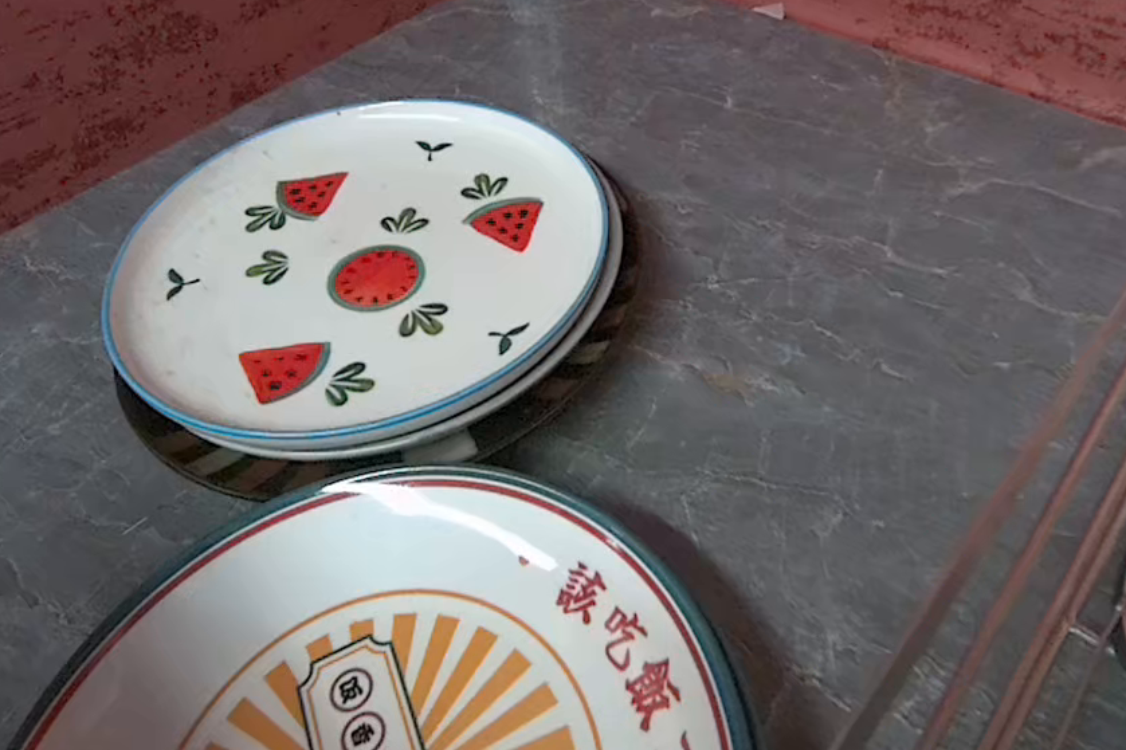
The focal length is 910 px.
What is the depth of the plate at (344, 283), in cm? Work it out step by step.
Real size ≈ 20.4 cm
Edge pixels: (103, 317), (609, 233)
Size in pixels = sqrt((609 - 103)^2 + (317 - 233)^2) = 513 px
Distance = focal length * real size / size in pixels = 910 * 20.4 / 513 = 36.2 cm
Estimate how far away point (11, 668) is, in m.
0.305
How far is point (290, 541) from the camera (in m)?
0.289
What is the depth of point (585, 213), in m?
0.392
